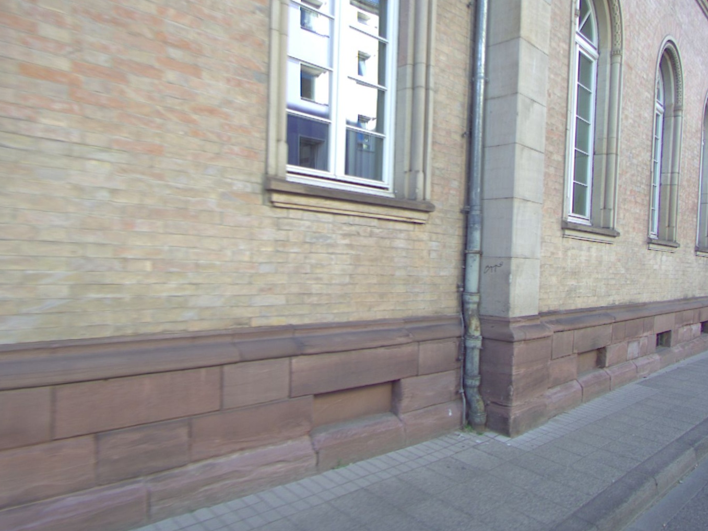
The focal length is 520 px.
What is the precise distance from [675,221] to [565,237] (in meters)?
4.30

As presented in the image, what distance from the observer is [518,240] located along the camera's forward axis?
175 inches

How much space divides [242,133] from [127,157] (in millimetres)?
697

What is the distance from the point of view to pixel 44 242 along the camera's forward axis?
233 centimetres

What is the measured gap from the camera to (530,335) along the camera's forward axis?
441cm

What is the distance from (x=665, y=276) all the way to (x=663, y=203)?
125cm

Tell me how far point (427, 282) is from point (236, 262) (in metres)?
1.76

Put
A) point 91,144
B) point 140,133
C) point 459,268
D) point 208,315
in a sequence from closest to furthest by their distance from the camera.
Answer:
point 91,144
point 140,133
point 208,315
point 459,268

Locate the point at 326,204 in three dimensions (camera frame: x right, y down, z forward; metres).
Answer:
(-0.19, -0.39, 3.46)

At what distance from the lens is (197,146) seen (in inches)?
112

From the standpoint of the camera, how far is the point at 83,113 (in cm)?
243

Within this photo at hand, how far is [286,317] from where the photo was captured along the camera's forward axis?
329 centimetres

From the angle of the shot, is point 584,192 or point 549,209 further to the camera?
point 584,192

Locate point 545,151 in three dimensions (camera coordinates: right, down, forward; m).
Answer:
(1.76, -1.01, 4.92)

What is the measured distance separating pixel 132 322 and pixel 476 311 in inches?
112

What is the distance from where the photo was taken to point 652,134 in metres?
7.95

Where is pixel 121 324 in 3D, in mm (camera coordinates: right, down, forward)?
(-1184, 290, 2570)

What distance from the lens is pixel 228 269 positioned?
9.80ft

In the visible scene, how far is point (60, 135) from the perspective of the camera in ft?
7.73

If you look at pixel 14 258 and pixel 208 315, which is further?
pixel 208 315

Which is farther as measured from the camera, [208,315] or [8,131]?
[208,315]

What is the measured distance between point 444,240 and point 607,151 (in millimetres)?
3187

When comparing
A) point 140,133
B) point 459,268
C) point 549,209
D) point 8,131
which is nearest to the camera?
point 8,131
